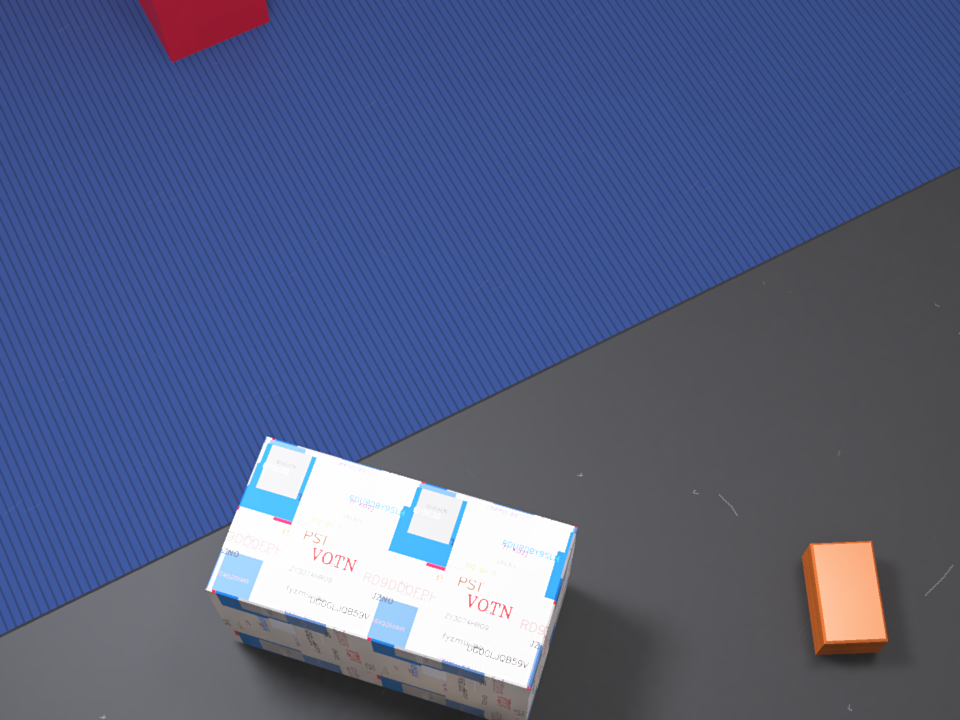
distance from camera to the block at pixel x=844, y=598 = 625 mm
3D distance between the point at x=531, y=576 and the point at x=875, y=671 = 165 mm
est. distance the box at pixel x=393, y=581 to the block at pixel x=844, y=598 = 191 mm
